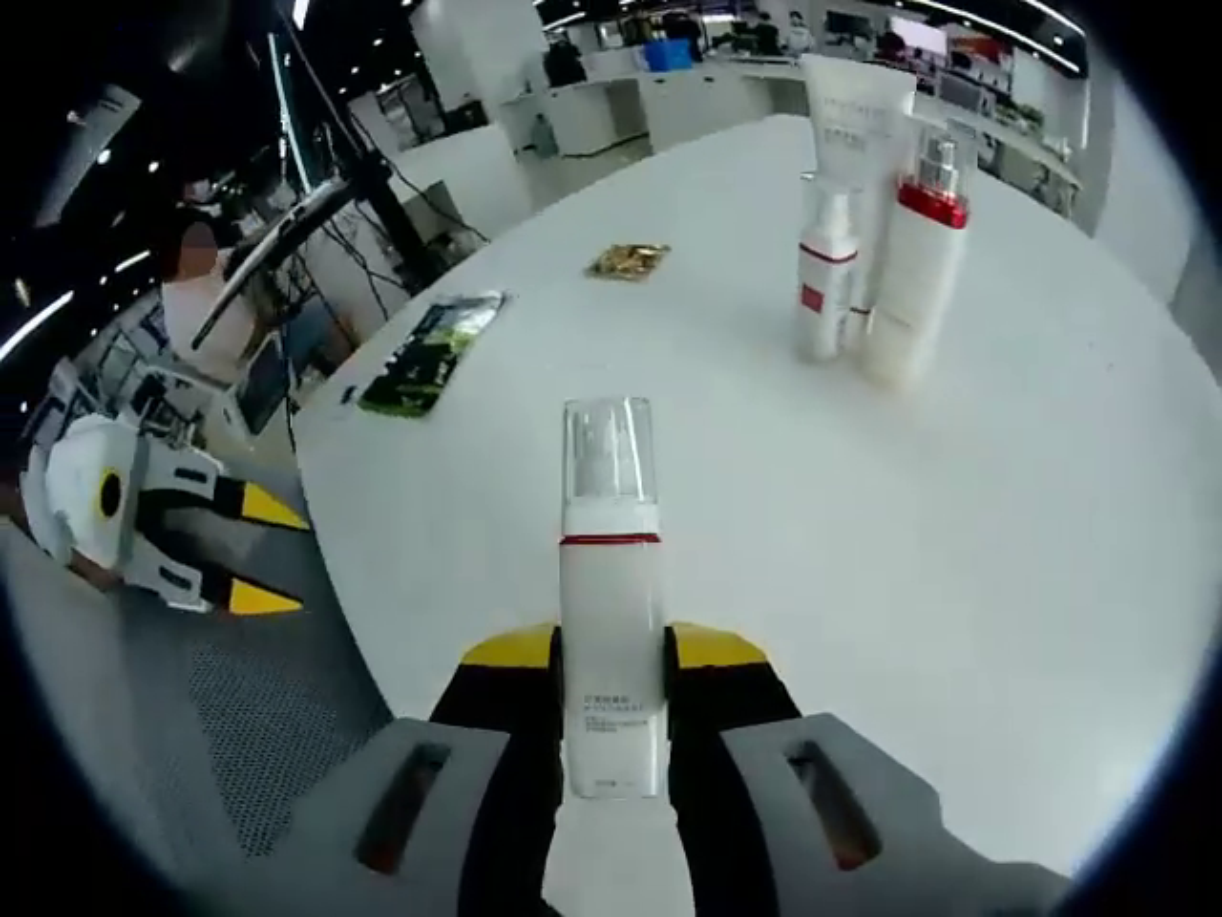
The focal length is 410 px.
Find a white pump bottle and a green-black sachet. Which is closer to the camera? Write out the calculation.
White pump bottle: pixel (611, 631), depth ≈ 10.0 cm
Green-black sachet: pixel (430, 348), depth ≈ 34.5 cm
Comparison: 10.0 < 34.5
Answer: white pump bottle
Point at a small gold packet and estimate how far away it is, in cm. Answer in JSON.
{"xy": [627, 258], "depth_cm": 35.3}
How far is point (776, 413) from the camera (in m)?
0.224
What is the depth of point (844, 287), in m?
0.185
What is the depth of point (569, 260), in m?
0.377
